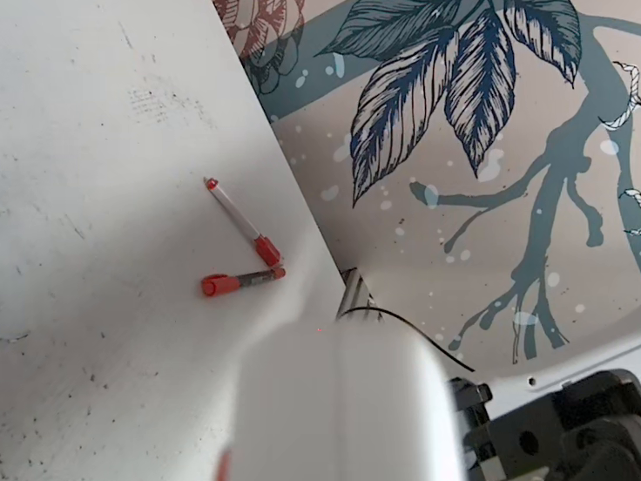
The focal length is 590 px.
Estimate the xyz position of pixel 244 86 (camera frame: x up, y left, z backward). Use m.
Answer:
(0.168, 0.088, -0.668)

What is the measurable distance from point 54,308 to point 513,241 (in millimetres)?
577

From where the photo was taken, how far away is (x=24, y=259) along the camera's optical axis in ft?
1.021

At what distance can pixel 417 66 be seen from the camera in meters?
0.697

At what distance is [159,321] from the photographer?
1.298 ft

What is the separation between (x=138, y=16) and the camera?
50.2cm

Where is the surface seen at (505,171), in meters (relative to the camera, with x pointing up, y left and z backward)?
(0.082, -0.227, -0.716)

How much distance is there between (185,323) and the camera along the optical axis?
42.2 centimetres

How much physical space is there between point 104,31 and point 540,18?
46.8cm

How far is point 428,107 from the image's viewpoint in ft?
2.332

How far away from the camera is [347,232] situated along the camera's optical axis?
31.48 inches

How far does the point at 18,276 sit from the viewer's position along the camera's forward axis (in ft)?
1.002

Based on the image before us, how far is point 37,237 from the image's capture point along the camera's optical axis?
1.060 ft

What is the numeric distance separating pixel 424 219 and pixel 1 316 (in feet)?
1.841

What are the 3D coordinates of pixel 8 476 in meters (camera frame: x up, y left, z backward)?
(-0.096, 0.137, -0.269)
